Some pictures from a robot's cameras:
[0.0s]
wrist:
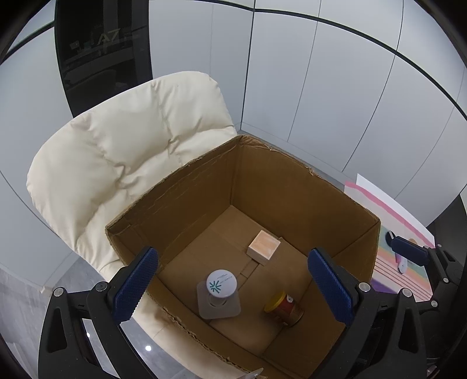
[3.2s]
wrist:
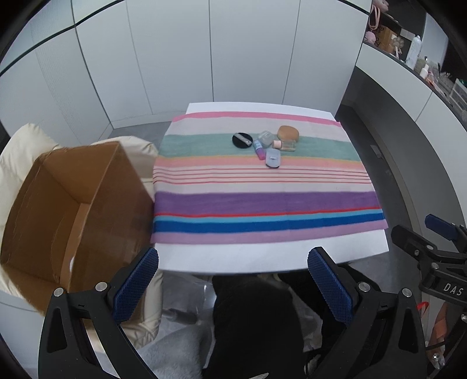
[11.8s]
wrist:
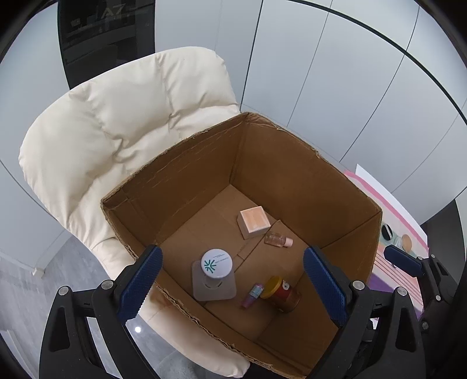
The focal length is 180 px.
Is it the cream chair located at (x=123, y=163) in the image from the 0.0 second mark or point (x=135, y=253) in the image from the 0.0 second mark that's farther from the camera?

The cream chair located at (x=123, y=163) in the image from the 0.0 second mark

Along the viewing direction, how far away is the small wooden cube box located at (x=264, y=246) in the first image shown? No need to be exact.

36 centimetres

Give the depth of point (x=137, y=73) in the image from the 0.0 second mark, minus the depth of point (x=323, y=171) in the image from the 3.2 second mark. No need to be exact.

11 centimetres

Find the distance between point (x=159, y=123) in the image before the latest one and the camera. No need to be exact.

120 centimetres

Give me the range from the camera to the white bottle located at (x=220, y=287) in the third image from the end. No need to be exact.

30 centimetres

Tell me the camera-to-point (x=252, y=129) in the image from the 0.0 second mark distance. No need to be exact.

139 centimetres

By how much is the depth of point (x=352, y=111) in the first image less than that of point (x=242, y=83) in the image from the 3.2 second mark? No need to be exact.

16 centimetres

